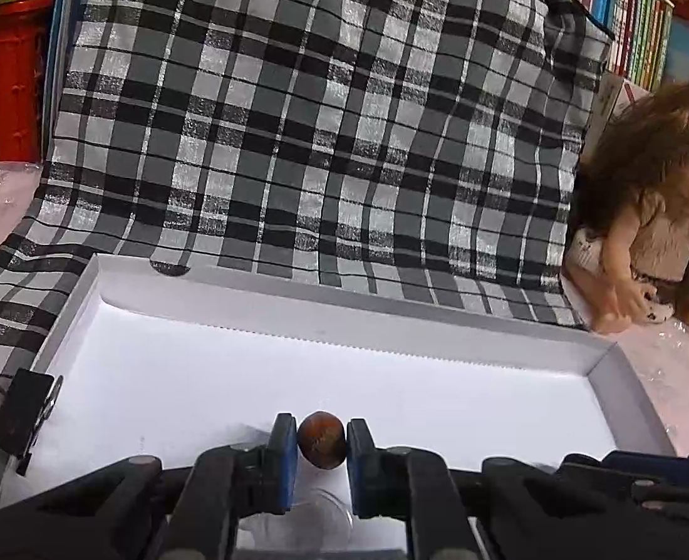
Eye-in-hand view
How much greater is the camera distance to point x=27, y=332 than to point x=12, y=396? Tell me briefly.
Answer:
My estimate is 2.2 in.
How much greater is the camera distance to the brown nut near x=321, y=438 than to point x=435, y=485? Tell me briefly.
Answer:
My estimate is 2.5 in.
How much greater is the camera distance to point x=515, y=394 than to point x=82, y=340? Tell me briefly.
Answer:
My estimate is 2.2 in.
